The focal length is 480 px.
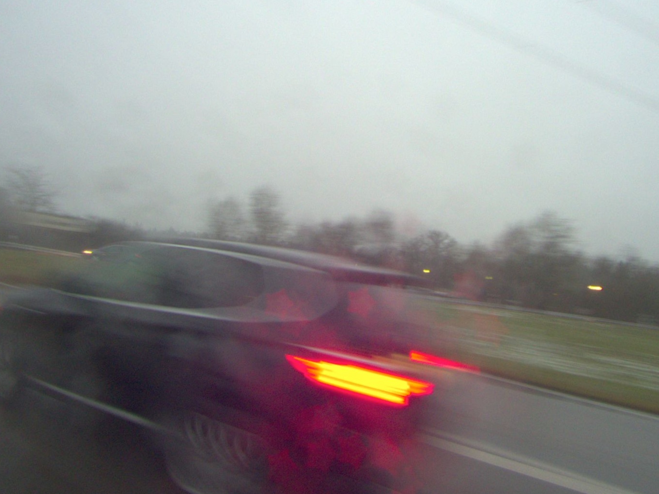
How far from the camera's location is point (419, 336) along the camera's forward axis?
7.76ft

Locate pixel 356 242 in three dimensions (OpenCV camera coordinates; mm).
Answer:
(3222, -411, 55744)

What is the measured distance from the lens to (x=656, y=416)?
8108mm

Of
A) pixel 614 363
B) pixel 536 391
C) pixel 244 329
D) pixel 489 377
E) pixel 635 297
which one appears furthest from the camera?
pixel 635 297

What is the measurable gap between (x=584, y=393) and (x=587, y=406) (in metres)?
1.26

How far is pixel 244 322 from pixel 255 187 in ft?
173

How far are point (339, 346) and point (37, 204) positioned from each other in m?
14.6

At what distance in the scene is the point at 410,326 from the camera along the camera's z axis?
7.81ft

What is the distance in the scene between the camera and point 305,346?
256cm

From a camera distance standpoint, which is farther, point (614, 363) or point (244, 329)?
point (614, 363)

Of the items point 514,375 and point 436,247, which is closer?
point 514,375

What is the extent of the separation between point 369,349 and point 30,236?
48.4 feet

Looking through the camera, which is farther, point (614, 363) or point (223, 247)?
point (223, 247)

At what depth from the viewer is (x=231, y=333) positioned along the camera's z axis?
2651 millimetres

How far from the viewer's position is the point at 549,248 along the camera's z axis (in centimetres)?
5394

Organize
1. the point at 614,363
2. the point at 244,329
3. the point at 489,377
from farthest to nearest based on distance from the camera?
the point at 614,363
the point at 489,377
the point at 244,329

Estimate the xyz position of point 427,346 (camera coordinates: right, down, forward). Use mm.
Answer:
(485, 471, 2307)

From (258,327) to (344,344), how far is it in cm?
57

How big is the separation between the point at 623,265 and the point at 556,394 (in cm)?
5256

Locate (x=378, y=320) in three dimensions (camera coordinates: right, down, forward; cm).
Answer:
(26, 37, 247)

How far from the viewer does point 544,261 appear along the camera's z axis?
54.8m

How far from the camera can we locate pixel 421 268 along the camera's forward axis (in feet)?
187

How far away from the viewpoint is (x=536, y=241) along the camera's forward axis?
54.1 metres
